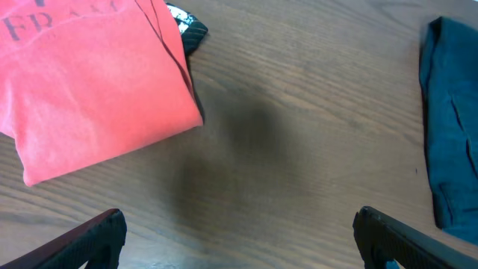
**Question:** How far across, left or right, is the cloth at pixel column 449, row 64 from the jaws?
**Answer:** right: 316 millimeters

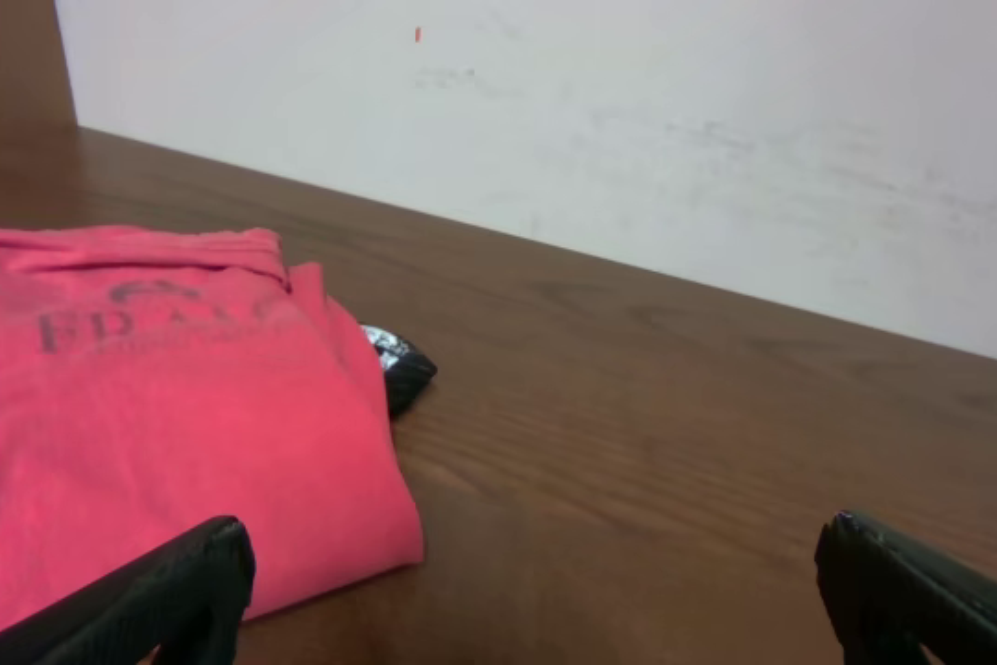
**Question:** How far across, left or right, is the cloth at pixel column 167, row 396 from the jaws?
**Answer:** left: 154 millimeters

